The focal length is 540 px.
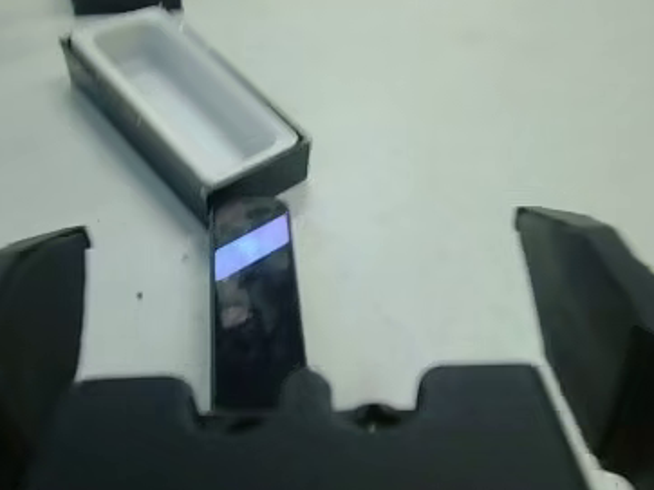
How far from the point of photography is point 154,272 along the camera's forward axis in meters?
0.18

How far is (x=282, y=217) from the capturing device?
7.13 inches

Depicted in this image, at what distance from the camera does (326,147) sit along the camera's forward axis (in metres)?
0.23

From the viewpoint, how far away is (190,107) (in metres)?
0.23

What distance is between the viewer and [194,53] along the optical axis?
219 mm

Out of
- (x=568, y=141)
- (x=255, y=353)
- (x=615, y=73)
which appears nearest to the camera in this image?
(x=255, y=353)

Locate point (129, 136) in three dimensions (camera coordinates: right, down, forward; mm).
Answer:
(-78, -43, 211)

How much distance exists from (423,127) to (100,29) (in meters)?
0.14

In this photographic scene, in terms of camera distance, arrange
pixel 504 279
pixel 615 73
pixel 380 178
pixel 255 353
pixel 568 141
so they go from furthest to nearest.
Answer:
pixel 615 73 > pixel 568 141 > pixel 380 178 > pixel 504 279 > pixel 255 353

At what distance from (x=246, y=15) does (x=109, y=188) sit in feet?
0.44

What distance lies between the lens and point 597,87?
0.909 ft

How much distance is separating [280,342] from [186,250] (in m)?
0.06

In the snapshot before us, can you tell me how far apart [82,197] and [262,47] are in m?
0.12

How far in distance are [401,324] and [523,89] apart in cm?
15.4

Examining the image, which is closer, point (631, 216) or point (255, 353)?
point (255, 353)

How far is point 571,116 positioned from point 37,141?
239mm

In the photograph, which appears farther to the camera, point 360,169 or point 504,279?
point 360,169

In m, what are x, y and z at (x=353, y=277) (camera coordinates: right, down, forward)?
(0.009, 0.012, 0.191)

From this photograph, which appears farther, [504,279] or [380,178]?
[380,178]

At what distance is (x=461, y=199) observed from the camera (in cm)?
22.0

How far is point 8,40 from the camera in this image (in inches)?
9.74

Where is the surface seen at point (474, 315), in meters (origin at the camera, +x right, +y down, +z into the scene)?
(0.051, 0.025, 0.188)

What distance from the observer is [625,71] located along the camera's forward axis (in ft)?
0.95
